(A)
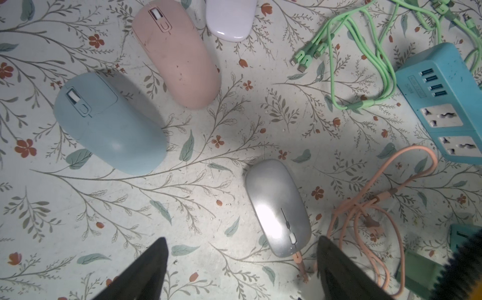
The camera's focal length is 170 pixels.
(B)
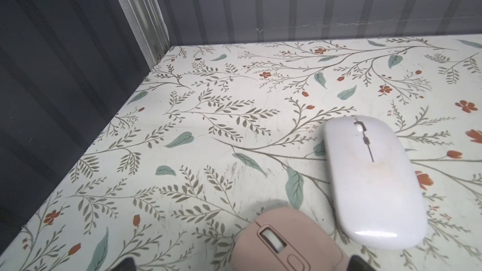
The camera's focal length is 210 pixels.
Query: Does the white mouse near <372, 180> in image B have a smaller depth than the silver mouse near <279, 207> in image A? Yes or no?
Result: Yes
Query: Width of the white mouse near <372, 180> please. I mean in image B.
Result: 0.057 m
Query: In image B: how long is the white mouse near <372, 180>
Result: 0.102 m
